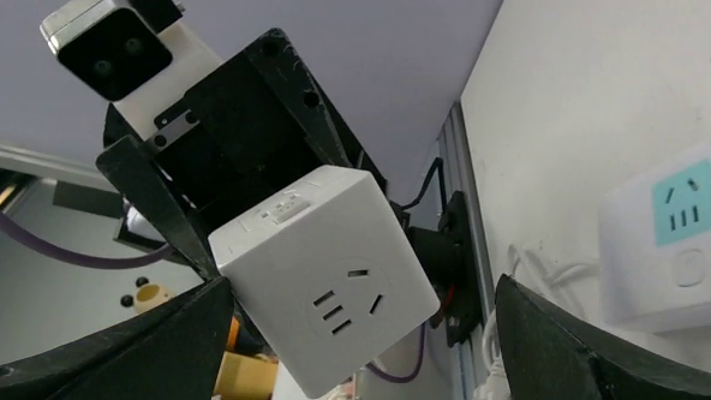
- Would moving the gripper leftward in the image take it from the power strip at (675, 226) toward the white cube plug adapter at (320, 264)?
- yes
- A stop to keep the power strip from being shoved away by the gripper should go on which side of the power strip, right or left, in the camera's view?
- right
